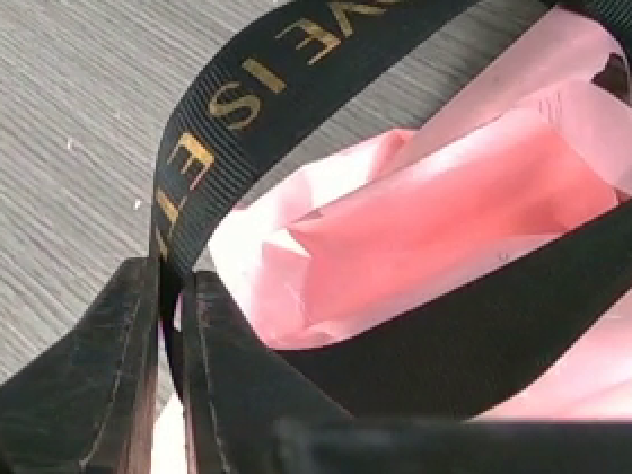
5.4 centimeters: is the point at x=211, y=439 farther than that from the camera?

yes

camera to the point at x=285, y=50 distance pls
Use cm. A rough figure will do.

About 14 centimeters from the camera.

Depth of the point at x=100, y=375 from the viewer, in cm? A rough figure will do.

Its depth is about 9 centimeters.

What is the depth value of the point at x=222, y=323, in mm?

113 millimeters from the camera.

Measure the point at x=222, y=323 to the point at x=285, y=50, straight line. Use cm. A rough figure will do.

roughly 5 centimeters

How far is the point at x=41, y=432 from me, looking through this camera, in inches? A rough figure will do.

It's about 3 inches away.

